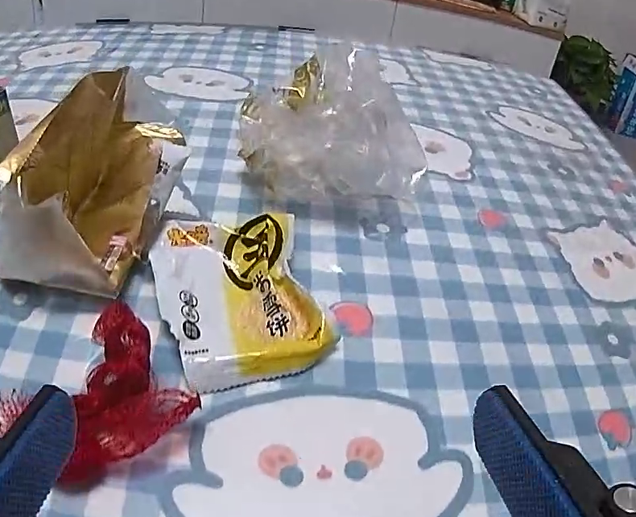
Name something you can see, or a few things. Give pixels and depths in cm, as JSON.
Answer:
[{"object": "low cabinet", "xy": [236, 2], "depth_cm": 130.6}]

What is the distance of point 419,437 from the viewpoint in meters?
0.208

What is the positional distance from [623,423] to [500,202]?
0.188 metres

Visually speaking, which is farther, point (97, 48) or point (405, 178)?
point (97, 48)

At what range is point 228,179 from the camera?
32.6 centimetres

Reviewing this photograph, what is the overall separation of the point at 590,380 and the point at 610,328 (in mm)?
51

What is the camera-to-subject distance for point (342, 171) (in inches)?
11.21

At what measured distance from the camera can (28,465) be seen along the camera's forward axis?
3.00 inches

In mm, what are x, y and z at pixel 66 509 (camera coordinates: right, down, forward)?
(-97, 99, 159)

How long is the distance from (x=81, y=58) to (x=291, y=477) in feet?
1.559

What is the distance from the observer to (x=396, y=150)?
0.932 ft

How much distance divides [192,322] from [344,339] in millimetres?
74

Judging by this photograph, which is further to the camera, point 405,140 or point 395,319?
point 405,140

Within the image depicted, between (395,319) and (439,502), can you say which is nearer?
(439,502)

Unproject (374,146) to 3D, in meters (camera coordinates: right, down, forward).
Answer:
(0.033, -0.064, 0.279)

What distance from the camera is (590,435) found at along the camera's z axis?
0.217 metres

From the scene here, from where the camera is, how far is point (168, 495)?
6.79 inches

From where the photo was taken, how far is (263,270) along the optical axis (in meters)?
0.247
